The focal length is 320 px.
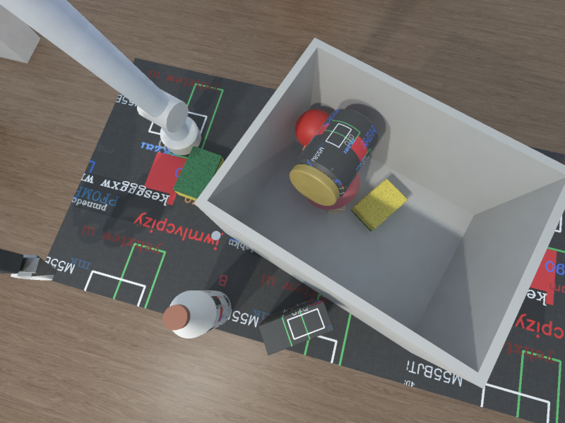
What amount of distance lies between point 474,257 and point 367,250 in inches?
6.90

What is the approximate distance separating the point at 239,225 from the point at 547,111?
1985mm

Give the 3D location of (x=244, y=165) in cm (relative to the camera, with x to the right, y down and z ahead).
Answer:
(-5.5, -6.8, 46.9)

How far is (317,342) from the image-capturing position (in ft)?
1.89

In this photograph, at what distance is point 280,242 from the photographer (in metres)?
0.62

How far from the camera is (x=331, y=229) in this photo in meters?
0.62

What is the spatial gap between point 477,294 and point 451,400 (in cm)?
121.3

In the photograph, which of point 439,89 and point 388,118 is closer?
point 388,118

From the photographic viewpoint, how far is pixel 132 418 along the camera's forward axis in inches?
53.57

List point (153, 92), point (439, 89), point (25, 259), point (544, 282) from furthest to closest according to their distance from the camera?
point (439, 89) > point (544, 282) > point (153, 92) > point (25, 259)

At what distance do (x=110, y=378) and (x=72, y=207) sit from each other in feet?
3.63

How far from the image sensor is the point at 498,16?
181.9 cm

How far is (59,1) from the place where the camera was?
1.030ft

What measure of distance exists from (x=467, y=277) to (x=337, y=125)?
31.4cm

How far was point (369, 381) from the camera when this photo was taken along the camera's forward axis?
137.7cm

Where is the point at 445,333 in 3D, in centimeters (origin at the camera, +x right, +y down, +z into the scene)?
(23.9, 18.0, 47.1)

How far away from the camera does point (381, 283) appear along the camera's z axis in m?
0.60

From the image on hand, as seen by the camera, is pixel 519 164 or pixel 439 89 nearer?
pixel 519 164

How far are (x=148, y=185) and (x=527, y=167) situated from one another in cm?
64.6

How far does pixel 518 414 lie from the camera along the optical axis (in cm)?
54.2

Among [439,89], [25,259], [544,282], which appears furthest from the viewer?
[439,89]

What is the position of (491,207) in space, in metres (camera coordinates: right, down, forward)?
(0.370, -0.007, 0.569)

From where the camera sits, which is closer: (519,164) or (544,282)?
(519,164)
